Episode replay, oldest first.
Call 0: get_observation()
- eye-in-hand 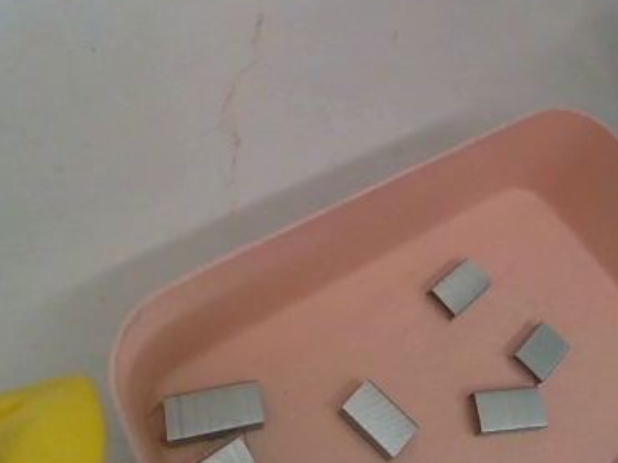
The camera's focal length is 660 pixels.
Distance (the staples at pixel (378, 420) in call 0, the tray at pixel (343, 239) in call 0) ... 54mm
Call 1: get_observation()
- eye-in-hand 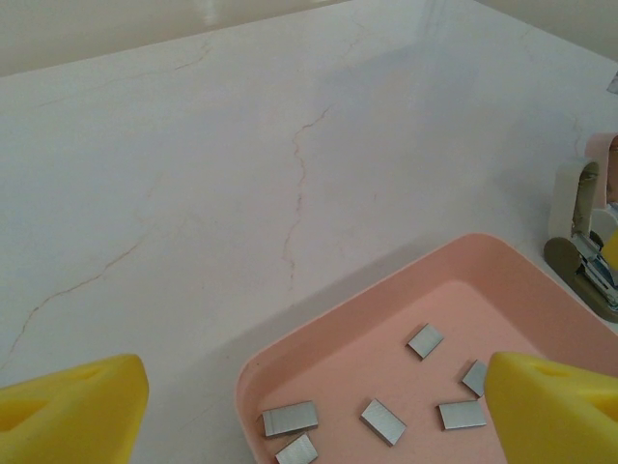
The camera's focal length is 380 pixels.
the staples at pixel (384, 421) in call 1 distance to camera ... 193mm
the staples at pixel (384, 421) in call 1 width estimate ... 13mm
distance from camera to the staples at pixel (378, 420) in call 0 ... 192mm
